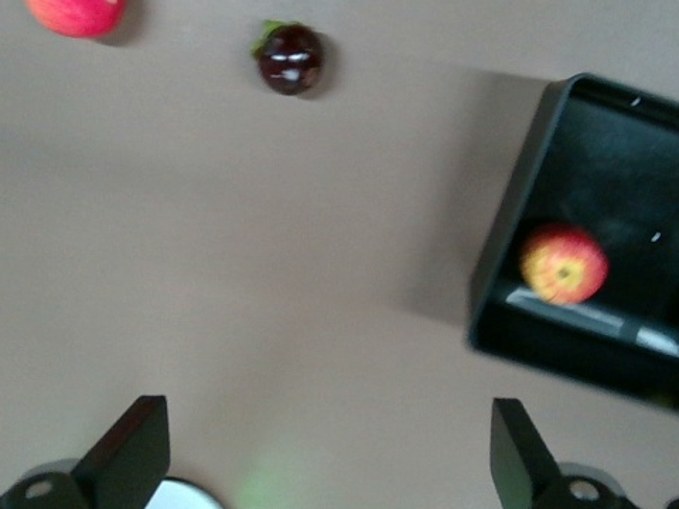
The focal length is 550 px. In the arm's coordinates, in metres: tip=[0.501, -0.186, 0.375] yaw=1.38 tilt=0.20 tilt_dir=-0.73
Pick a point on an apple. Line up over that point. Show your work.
Apple: pixel (563, 266)
Spot straight below the gripper: (392, 183)
Gap right in the image ~ 0.150 m
Gap up in the image ~ -0.061 m
Image right, in the arm's axes = (cos(yaw), sin(yaw)) = (cos(1.38), sin(1.38)) = (0.190, 0.982)
Image up, in the arm's axes = (-sin(yaw), cos(yaw)) = (-0.982, 0.190)
Move = gap right * image right + gap up * image up = 0.150 * (0.190, 0.982) + (-0.061) * (-0.982, 0.190) = (0.088, 0.136) m
Target = tip + move = (0.501, -0.186) + (0.088, 0.136) = (0.589, -0.050) m
Length of the move = sqrt(0.088**2 + 0.136**2) = 0.162 m
Lined up before moving (within 0.02 m)? 0.162 >= 0.02, so no
